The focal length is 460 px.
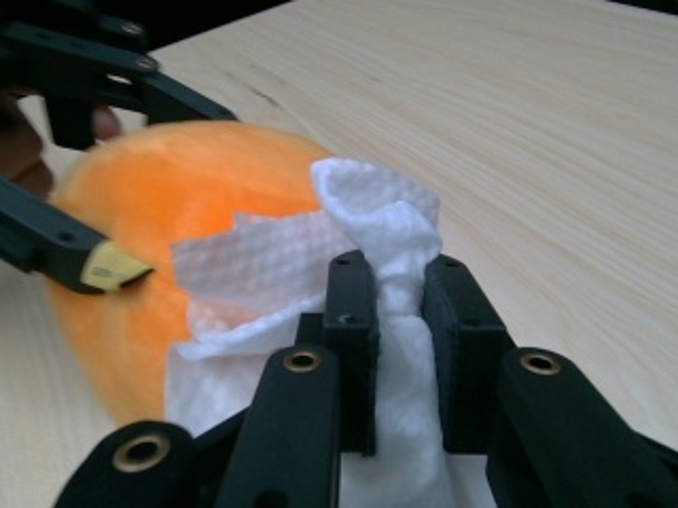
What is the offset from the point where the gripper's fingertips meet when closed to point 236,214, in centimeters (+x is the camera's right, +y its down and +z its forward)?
(-3.6, -1.6, 0.0)

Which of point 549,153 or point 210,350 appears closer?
point 210,350

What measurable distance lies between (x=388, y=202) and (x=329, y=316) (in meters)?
0.059

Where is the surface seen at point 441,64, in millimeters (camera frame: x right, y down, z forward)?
(87, -160, 385)

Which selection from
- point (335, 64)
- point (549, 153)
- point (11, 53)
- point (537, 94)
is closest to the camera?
point (11, 53)

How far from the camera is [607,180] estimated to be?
0.263 m

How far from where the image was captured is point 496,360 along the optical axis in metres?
0.074

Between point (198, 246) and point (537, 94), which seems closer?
point (198, 246)

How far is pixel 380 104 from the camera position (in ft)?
1.150

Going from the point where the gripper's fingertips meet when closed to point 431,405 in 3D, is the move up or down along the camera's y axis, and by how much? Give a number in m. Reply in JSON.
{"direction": "down", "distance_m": 0.020}

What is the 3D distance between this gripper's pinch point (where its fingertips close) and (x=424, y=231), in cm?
1.6

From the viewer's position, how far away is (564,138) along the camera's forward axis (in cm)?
29.5

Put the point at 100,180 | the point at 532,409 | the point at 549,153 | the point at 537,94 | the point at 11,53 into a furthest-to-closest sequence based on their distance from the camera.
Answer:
1. the point at 537,94
2. the point at 549,153
3. the point at 11,53
4. the point at 100,180
5. the point at 532,409

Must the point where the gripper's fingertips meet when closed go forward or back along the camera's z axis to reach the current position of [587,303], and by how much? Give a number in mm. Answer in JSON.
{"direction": "forward", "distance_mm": 95}

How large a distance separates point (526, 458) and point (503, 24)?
462mm

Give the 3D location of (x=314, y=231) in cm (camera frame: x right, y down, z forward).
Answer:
(-0.6, -0.6, 11.7)

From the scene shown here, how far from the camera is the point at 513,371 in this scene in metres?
0.066

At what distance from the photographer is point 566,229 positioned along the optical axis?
241 millimetres

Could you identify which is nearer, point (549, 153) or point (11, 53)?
point (11, 53)

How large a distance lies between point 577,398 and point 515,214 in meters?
0.208

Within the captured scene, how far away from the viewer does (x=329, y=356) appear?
2.76 inches

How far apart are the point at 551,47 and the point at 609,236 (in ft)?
0.751

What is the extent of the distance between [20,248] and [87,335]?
0.030 metres

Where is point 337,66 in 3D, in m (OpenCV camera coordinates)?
(-0.001, -0.165, 0.404)

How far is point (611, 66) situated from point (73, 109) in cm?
37.2

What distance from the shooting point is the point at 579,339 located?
0.195 metres

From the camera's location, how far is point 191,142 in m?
0.131
